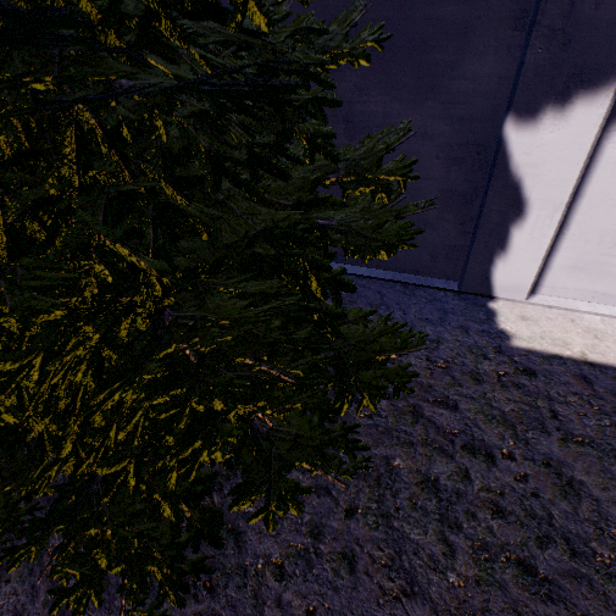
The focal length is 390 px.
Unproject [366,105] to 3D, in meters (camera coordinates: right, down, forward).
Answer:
(0.76, -2.71, 5.29)

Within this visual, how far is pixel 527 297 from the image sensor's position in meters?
6.20

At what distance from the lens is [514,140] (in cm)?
486

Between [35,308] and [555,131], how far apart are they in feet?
17.7

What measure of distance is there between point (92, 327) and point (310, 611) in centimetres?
311

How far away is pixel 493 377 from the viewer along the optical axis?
5260mm

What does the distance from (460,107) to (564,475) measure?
4.35 m

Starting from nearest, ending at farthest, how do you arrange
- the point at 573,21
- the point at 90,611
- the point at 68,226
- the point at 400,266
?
1. the point at 68,226
2. the point at 90,611
3. the point at 573,21
4. the point at 400,266

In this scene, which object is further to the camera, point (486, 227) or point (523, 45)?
point (486, 227)

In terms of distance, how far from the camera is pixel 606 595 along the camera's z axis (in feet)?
11.6

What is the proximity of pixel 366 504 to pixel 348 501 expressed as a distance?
0.62 feet

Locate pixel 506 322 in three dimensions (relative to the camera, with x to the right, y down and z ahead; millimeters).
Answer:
(2894, 213, 5983)

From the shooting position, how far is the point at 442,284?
6602 millimetres

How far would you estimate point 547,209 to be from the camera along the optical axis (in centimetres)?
525

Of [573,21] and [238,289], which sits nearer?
[238,289]

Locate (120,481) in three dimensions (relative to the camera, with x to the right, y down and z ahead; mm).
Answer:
(-1510, 1385, 3014)

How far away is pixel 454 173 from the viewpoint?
18.1ft

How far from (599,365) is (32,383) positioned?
624cm

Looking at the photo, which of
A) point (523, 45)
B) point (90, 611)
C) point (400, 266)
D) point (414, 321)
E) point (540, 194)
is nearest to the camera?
point (90, 611)

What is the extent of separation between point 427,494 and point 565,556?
123 cm

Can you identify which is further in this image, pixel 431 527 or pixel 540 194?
pixel 540 194

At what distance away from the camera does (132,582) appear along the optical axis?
308cm

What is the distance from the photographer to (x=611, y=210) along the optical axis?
17.2ft
